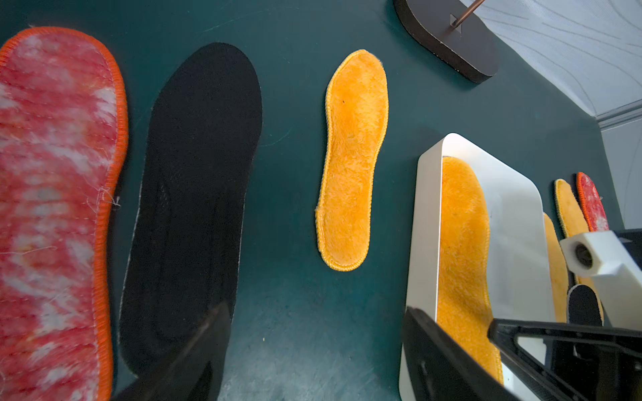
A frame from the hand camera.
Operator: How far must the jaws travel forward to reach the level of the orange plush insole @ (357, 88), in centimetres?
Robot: roughly 21.0 cm
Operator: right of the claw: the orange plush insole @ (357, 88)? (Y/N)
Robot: Y
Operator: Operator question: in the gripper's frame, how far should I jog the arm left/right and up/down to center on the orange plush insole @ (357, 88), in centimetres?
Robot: right by 4.4 cm / up by 7.4 cm
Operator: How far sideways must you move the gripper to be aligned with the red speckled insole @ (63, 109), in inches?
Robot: left by 6.5 in
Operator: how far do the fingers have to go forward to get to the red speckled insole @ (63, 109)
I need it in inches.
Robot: roughly 3.5 in
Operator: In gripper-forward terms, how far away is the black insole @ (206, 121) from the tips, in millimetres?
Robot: roughly 122 mm
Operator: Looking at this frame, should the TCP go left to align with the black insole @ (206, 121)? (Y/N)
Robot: Y
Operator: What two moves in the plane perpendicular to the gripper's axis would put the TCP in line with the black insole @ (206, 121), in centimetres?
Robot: left by 8.9 cm / up by 5.6 cm
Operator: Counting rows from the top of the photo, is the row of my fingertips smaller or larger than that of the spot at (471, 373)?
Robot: smaller
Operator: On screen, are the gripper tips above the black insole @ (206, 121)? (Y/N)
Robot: N
